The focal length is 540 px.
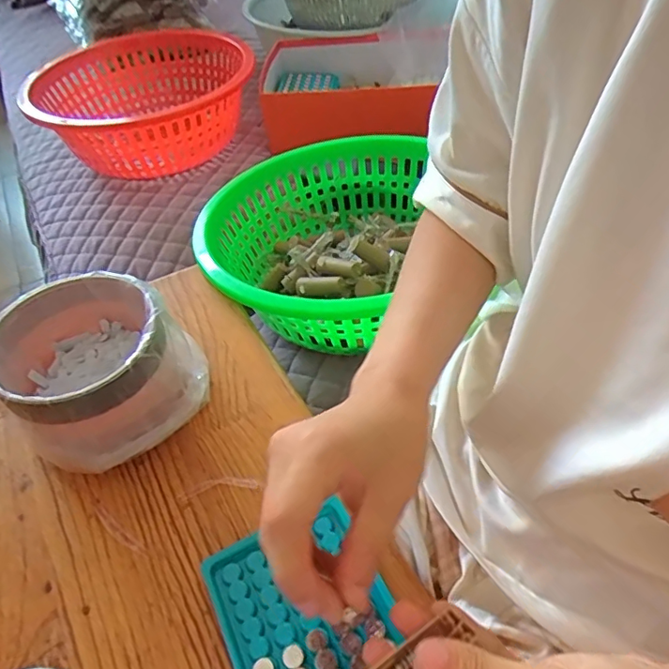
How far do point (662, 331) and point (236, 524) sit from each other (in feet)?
0.887

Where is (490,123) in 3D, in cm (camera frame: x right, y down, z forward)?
(8.7, -11.8, 30.0)

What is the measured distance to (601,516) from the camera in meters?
0.274

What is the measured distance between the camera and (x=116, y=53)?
0.849 m

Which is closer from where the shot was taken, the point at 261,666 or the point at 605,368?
the point at 605,368

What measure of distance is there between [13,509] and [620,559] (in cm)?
37.6

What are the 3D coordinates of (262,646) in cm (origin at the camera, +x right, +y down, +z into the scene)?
(-4.1, 17.6, 30.5)

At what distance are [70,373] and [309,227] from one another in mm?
371

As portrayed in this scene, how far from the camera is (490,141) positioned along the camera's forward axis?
1.010ft

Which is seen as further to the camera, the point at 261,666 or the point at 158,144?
the point at 158,144

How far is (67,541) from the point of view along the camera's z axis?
0.353 m

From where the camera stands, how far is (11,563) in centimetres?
34.3

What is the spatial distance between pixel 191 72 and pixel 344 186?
1.264 feet

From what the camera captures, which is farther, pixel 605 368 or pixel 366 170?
pixel 366 170

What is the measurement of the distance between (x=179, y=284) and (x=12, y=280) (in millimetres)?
1054

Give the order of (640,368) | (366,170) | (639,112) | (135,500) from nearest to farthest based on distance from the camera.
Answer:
(639,112) < (640,368) < (135,500) < (366,170)

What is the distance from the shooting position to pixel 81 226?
0.732 metres

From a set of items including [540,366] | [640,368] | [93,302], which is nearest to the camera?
[640,368]

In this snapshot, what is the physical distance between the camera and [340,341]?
0.514m

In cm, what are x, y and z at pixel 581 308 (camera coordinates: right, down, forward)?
(11.2, -1.2, 24.2)

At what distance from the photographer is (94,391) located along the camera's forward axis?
0.336m

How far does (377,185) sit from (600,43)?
18.72 inches

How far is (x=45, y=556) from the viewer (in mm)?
346
